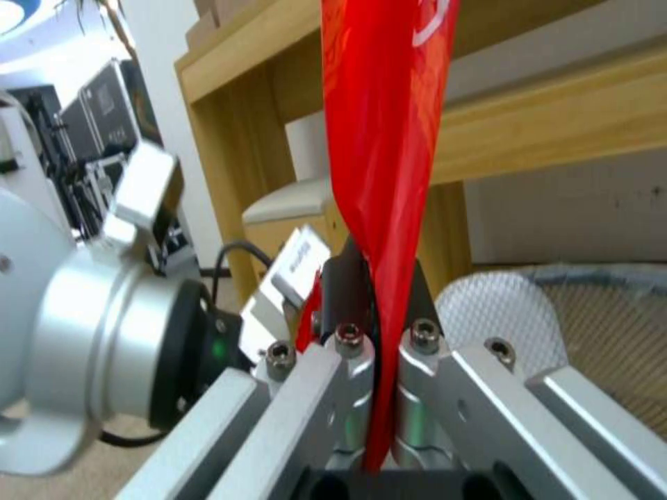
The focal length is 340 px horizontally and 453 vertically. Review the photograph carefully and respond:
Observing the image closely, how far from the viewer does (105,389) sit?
163 millimetres

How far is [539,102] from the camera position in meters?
0.493

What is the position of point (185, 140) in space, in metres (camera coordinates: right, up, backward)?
(-0.825, 0.452, -1.840)

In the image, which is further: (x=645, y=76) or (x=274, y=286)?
(x=645, y=76)

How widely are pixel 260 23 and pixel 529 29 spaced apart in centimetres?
65.1

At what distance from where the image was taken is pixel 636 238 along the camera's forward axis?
858mm

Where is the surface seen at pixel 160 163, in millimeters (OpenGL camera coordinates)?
(-102, 38, -195)

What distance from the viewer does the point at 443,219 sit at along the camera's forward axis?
78.8 centimetres

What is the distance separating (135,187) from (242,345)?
91 mm

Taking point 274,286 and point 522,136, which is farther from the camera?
point 522,136

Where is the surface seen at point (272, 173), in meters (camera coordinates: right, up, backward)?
(-0.232, 0.211, -1.229)

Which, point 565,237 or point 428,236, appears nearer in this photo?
point 428,236

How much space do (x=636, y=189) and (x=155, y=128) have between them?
7.022 feet

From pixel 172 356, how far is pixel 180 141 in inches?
76.31

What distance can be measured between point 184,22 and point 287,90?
0.782 meters

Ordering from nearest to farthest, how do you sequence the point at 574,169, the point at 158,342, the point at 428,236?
the point at 158,342 < the point at 428,236 < the point at 574,169

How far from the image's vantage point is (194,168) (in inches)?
73.11

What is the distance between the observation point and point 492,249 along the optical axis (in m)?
1.070

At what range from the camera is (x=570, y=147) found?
489 millimetres

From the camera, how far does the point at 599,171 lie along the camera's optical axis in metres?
0.860

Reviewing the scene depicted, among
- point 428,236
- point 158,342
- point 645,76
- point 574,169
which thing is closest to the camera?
point 158,342

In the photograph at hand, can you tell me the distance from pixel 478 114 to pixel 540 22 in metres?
0.455

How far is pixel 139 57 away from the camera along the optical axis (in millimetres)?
1805
